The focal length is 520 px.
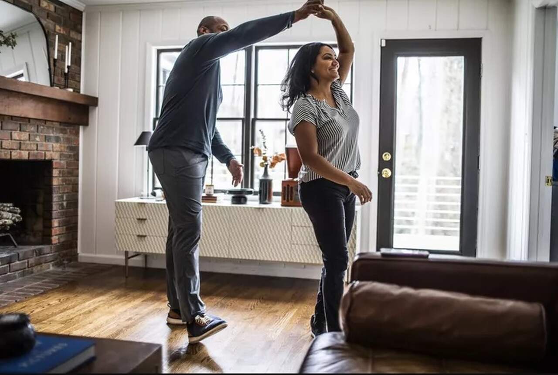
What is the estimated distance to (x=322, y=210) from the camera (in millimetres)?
2328

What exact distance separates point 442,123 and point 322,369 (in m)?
3.28

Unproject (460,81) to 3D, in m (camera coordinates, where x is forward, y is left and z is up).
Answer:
(4.14, -1.44, 0.84)

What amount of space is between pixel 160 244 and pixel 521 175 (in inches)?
108

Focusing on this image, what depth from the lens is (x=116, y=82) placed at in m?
4.72

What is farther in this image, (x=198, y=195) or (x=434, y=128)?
(x=434, y=128)

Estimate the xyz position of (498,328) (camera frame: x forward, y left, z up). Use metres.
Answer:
(1.28, -0.54, -0.35)

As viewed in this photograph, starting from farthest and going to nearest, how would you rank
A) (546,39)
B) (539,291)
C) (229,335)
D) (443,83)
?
(443,83)
(546,39)
(229,335)
(539,291)

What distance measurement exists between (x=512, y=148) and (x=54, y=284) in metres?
3.60

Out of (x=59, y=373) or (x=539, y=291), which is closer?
(x=59, y=373)

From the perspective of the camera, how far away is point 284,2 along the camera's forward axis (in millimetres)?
4324

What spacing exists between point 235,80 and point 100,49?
131 cm

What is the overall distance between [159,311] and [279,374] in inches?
85.8

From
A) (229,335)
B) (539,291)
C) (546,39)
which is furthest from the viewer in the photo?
(546,39)

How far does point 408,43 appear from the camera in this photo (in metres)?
4.18

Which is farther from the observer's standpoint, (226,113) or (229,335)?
(226,113)

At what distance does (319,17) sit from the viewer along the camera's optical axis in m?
2.39

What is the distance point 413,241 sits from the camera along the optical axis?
423 cm

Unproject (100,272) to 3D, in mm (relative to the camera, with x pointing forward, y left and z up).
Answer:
(4363, 1493, -715)

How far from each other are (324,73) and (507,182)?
2296 millimetres

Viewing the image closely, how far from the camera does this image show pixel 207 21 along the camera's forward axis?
2684 mm

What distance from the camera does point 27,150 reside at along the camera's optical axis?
4.15 m

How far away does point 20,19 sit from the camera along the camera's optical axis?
4031mm
